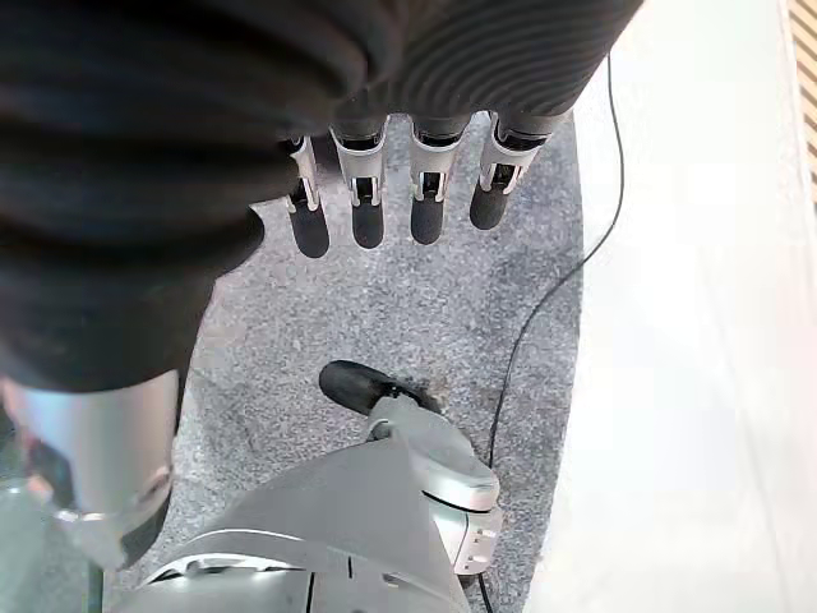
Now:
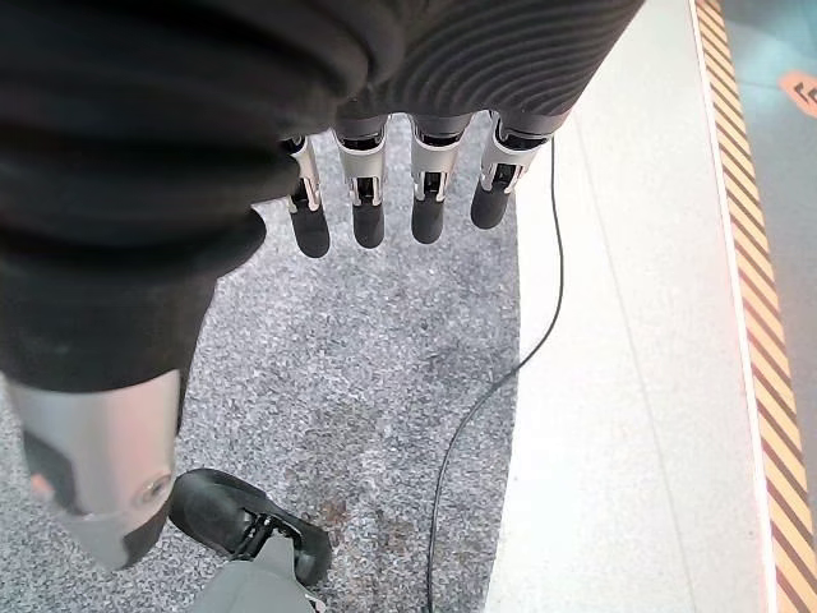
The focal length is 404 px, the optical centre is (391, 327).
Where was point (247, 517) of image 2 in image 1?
[380, 388]
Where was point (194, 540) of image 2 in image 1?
[344, 407]
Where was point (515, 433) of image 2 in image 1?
[582, 317]
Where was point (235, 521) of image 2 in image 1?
[371, 392]
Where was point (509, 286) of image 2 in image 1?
[571, 191]
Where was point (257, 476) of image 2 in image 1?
[378, 363]
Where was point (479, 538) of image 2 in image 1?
[556, 397]
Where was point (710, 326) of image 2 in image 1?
[771, 204]
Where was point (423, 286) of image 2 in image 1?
hidden
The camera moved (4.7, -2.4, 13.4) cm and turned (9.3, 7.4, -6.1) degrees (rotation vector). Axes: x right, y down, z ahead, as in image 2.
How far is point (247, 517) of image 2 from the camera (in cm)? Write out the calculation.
Match in image 1: (380, 388)
Lens distortion: small
Without the rotation = (380, 388) rotated by (-9.3, -7.4, 6.1) degrees = (315, 454)
Shift in x = 315 - 247 = 68 px
Pixels from centre = 315 - 391 = -76 px
Depth = (focal length * move right - pixels from centre * move ahead) / shift = (404 * 4.7 - (-76) * 13.4) / 68 = (1898.8 - (-1018.4)) / 68 = 2917.2 / 68 = 42.9 cm
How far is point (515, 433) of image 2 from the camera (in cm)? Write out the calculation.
Match in image 1: (582, 317)
Lens distortion: small
Without the rotation = (582, 317) rotated by (-9.3, -7.4, 6.1) degrees = (520, 399)
Shift in y = 399 - 433 = -34 px
Pixels from centre = 399 - 327 = 72 px
Depth = (focal length * move down - pixels from centre * move ahead) / shift = (404 * (-2.4) - 72 * 13.4) / (-34) = (-969.6 - 964.8) / (-34) = -1934.4 / (-34) = 56.9 cm
